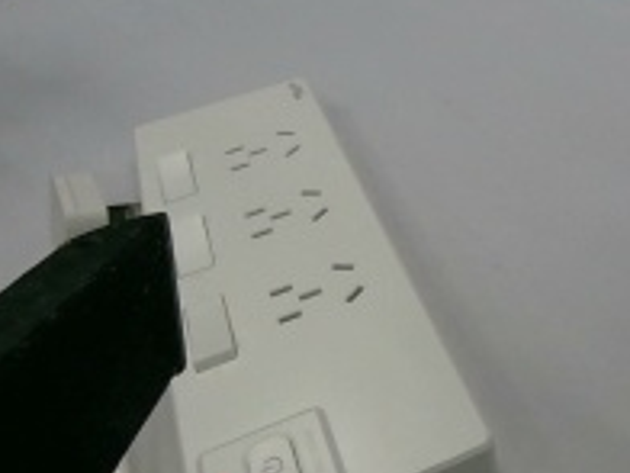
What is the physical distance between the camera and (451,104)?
348 mm

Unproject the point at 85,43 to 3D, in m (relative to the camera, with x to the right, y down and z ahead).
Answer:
(-0.142, -0.123, 0.465)

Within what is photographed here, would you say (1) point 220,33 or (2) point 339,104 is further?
(1) point 220,33

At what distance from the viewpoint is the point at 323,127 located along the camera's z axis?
31.5cm

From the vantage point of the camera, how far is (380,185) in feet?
1.038

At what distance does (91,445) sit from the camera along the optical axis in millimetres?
81

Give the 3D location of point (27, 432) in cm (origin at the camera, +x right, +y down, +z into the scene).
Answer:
(-2.6, 1.8, 7.2)

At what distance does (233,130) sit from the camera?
32.7 centimetres

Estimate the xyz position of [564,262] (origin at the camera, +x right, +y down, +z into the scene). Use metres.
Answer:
(0.097, 0.010, 0.263)

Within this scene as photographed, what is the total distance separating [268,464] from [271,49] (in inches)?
10.81

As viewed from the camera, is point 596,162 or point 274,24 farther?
point 274,24

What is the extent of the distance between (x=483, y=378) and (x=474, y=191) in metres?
0.095

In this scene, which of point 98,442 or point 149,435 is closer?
point 98,442

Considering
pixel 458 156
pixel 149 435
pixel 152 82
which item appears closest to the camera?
pixel 149 435

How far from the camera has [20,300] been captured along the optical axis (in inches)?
3.14

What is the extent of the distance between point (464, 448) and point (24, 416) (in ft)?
0.491

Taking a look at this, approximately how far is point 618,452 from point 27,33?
0.444 metres

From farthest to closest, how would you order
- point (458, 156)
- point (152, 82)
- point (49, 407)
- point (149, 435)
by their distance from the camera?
1. point (152, 82)
2. point (458, 156)
3. point (149, 435)
4. point (49, 407)

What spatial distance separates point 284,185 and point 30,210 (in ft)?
0.442

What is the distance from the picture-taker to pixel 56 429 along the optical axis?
0.076 m

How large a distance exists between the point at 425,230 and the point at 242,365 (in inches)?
3.90

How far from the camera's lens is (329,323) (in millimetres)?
239

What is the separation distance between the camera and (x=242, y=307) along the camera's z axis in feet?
0.826
